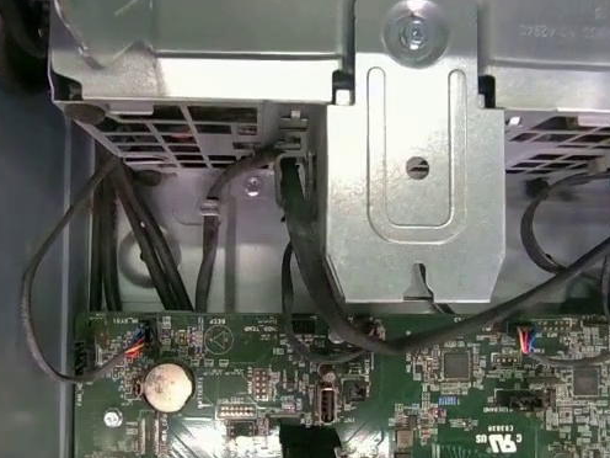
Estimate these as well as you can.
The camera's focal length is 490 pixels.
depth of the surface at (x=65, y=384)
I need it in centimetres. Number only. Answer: 19.2
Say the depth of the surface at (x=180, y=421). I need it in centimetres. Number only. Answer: 20.0
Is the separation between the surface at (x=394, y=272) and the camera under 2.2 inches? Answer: no
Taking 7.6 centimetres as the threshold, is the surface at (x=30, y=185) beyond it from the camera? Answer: yes
